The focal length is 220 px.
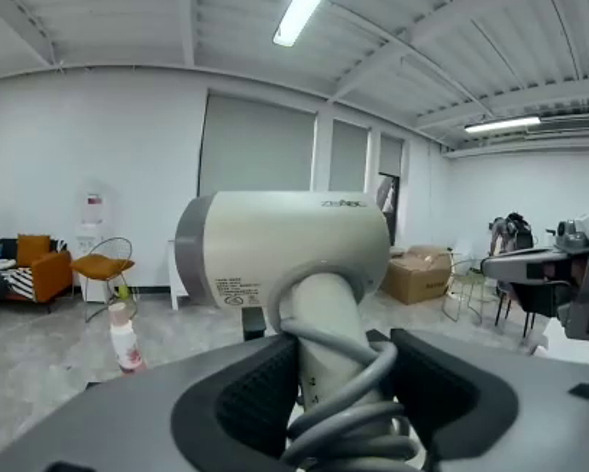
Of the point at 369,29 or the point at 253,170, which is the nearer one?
the point at 369,29

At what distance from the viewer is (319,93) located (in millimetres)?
2613

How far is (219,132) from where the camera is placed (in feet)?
8.62

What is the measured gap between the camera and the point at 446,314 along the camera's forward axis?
2.04 meters

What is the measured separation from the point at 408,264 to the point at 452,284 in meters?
0.85

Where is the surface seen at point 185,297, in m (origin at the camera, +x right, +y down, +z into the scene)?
(-1.273, 0.708, 2.459)

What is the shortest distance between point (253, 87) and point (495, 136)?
427.5cm

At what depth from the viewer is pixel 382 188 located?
12.242ft

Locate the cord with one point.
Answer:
[346,416]

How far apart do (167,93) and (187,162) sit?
2.975 ft

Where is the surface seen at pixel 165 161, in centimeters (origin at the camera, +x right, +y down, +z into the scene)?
(-153.2, -84.7, 239.1)

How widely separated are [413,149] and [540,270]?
4.23 metres

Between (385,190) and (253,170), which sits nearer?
(253,170)

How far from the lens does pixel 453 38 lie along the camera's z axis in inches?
48.79

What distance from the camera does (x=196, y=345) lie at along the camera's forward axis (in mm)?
1652

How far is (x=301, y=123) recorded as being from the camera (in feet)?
9.70

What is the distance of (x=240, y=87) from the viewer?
2.52 metres

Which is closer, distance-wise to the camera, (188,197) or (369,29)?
(369,29)
